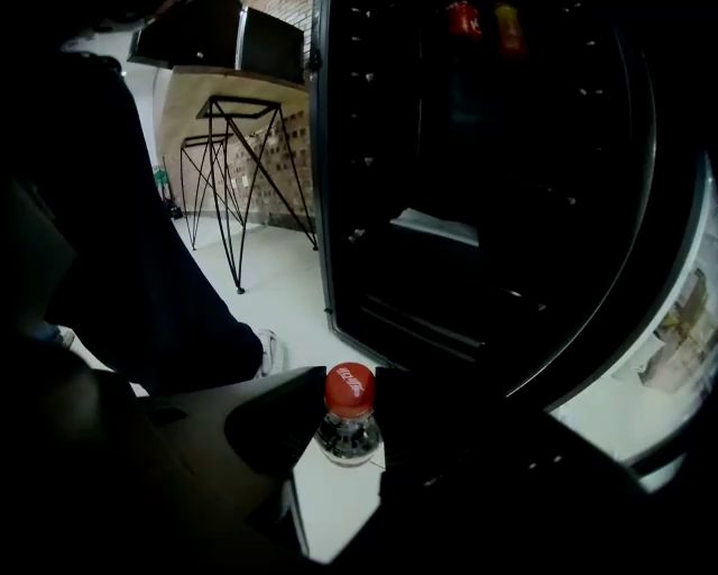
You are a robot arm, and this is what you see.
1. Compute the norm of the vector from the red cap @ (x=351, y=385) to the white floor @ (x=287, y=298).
20.7 in
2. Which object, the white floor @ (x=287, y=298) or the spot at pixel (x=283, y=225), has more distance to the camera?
the spot at pixel (x=283, y=225)
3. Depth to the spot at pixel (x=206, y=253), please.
35.5 in
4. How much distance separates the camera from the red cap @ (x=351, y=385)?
3.4 in
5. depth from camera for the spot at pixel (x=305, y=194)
38.7 in
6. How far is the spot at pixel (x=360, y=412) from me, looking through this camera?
3.2 in
